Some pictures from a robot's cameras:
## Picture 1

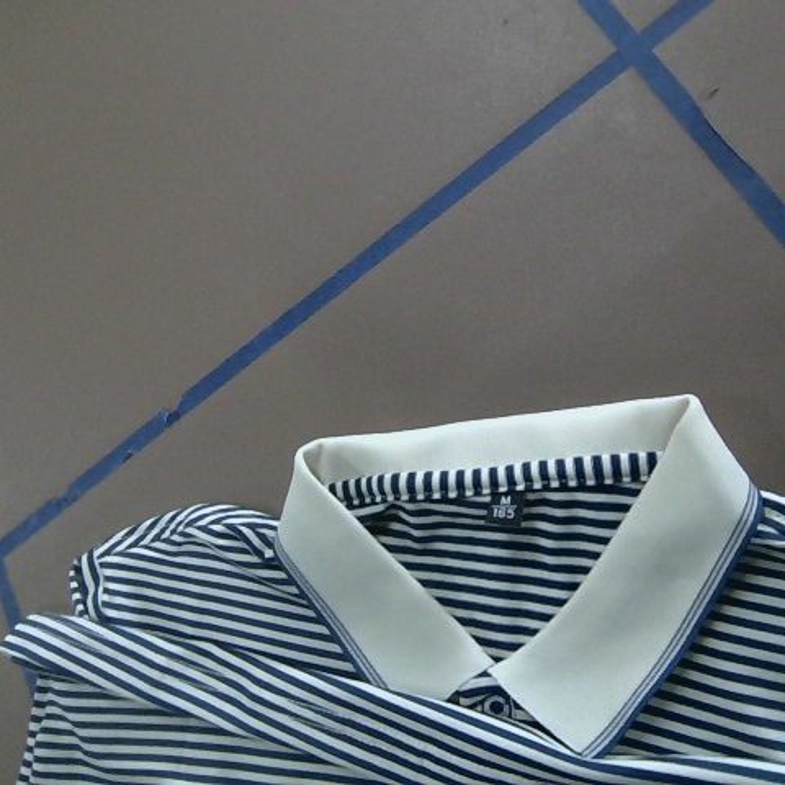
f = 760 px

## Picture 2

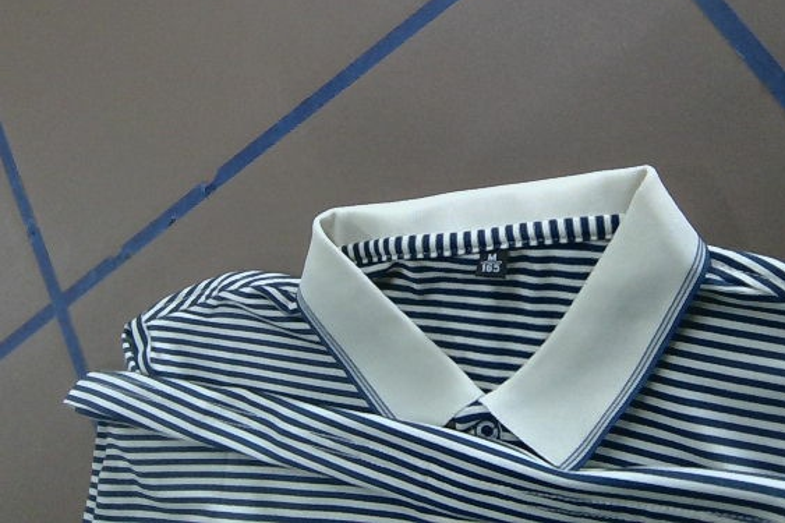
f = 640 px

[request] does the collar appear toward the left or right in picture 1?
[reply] Right.
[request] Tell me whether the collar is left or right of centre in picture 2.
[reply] Right.
